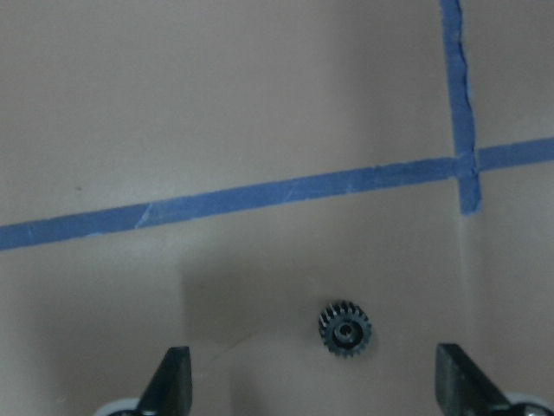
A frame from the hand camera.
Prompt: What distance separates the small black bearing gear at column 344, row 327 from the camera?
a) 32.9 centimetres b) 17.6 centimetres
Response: b

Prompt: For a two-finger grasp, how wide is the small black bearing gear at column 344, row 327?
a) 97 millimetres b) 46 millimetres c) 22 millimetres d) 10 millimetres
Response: c

